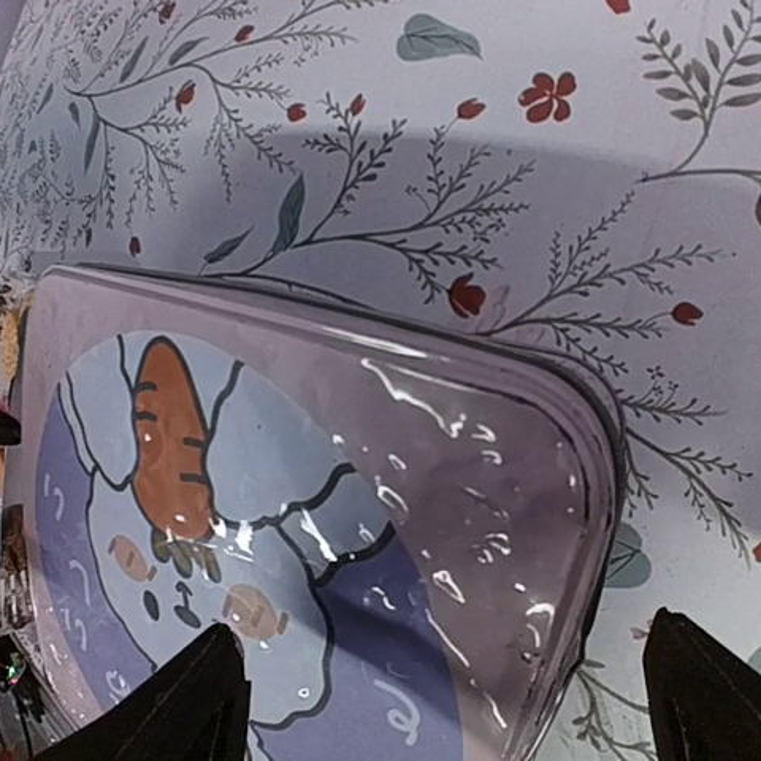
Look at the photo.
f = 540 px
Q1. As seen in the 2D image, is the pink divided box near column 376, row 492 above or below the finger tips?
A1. above

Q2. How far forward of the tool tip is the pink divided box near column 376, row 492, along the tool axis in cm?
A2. 0.8

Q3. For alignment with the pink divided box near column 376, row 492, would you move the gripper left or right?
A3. left

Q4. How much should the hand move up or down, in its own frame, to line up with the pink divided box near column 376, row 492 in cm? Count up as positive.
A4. 3.3

